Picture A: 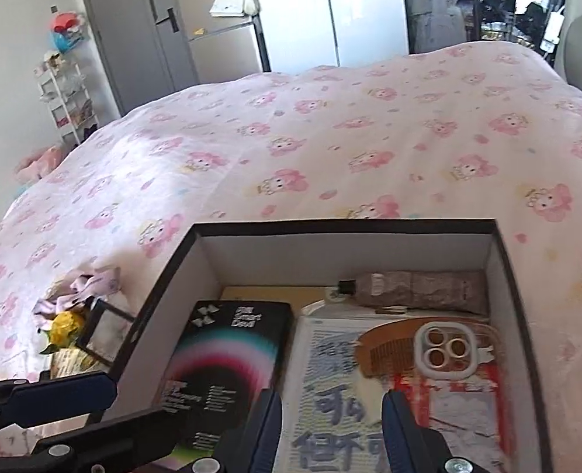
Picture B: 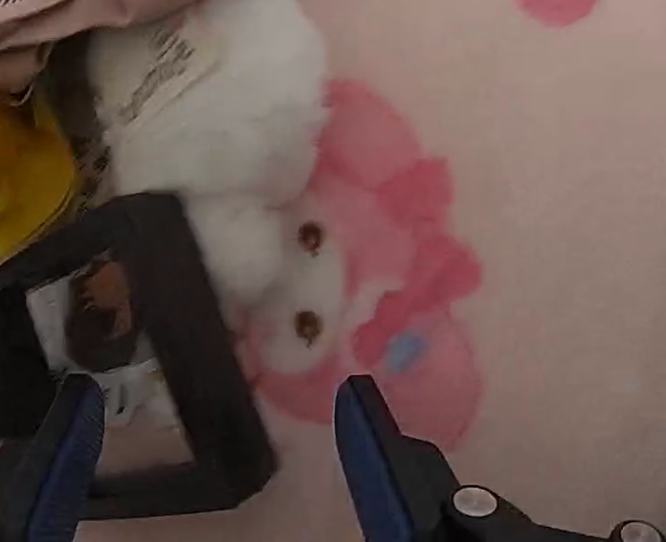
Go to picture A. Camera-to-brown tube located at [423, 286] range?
0.312 m
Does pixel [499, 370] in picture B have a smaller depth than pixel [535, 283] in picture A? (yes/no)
yes
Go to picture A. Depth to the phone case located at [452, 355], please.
0.237 m
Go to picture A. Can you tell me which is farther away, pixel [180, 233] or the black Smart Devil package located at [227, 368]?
pixel [180, 233]
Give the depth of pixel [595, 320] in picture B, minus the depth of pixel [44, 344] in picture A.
-0.286 m
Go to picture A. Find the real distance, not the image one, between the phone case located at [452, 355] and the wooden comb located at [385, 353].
0.054 m
